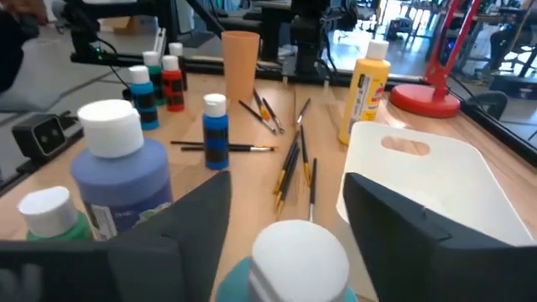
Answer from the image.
If you cut out the yellow bottle located at (372, 68) and the white cap located at (109, 117) and pasted them in a row reversing their left-to-right order, which would be leftmost, the yellow bottle located at (372, 68) or the white cap located at (109, 117)?
(A) the yellow bottle
(B) the white cap
Answer: A
If a strip of tape covers one side edge of the picture far enough to hide the white cap located at (109, 117) but not the yellow bottle located at (372, 68), which edge is it on: left or right?
(A) right
(B) left
Answer: B
Would lifting the white-capped blue bottle located at (120, 172) straight up in the picture leave it on the right side of the image?
(A) yes
(B) no
Answer: B
If the white-capped blue bottle located at (120, 172) were pushed directly away from the centre of the photo, which way would it move in the image, right or left?
(A) right
(B) left
Answer: B
Would a depth camera at this viewpoint give the white cap located at (109, 117) a lesser depth reading than the yellow bottle located at (372, 68)?
(A) no
(B) yes
Answer: B
A scanner reads this picture one horizontal line at a time, beginning with the top line. Which of the white-capped blue bottle located at (120, 172) or the yellow bottle located at (372, 68) does it reach first?
(A) the white-capped blue bottle
(B) the yellow bottle
Answer: B
